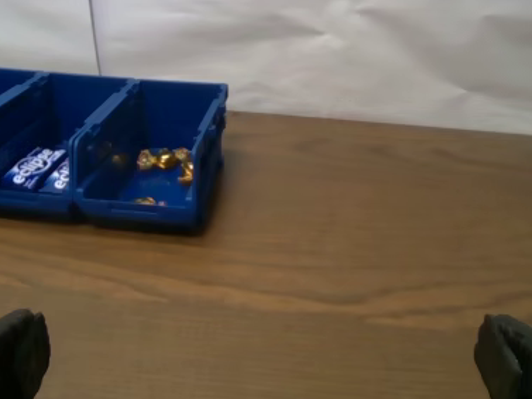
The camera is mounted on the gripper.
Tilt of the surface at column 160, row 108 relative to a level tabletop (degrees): 86
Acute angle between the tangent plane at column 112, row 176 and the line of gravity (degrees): 3
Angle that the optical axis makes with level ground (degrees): 34
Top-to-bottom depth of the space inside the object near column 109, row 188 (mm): 80
